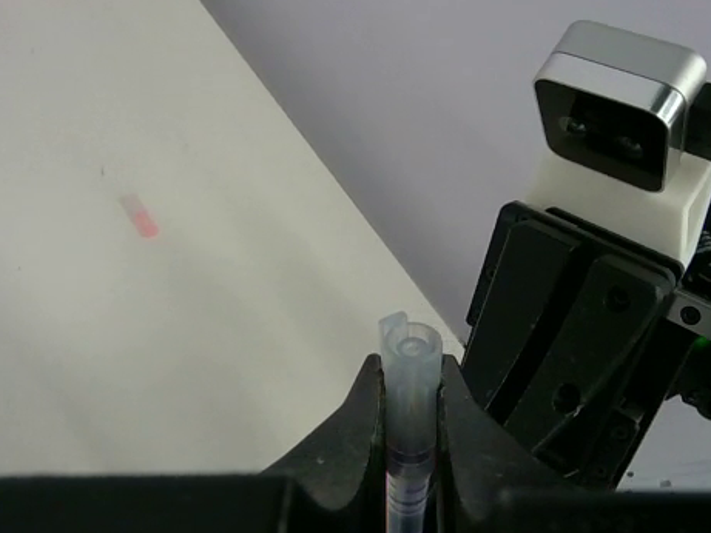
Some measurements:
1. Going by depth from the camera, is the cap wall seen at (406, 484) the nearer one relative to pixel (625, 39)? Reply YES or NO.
YES
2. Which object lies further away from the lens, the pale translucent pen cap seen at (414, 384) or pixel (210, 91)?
Pixel (210, 91), it's more distant.
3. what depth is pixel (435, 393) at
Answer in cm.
Roughly 12.6 cm from the viewpoint.
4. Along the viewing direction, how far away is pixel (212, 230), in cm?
Pixel (212, 230) sits about 58.4 cm away.
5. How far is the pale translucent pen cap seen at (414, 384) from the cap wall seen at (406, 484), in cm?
Approximately 2.7 cm.
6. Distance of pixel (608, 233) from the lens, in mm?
Pixel (608, 233) sits about 188 mm away.
